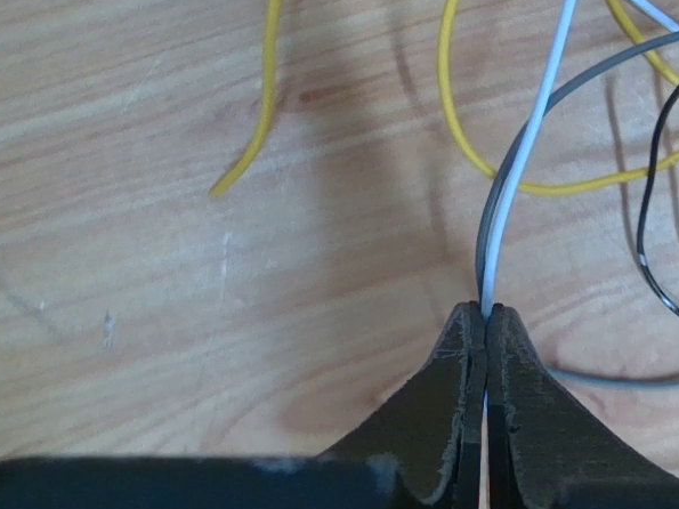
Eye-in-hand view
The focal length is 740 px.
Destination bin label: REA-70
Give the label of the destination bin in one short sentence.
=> The destination bin is labelled REA-70.
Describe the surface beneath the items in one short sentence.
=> The surface is light brown with a wood grain and a few scuff marks.
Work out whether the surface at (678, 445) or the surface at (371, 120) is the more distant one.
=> The surface at (678, 445).
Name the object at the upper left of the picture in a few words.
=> End of a yellow cable
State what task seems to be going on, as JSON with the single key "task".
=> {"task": "gripping or sorting cables"}
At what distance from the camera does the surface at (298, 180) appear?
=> About 15.1 centimeters.
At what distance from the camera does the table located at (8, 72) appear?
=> About 14.8 centimeters.
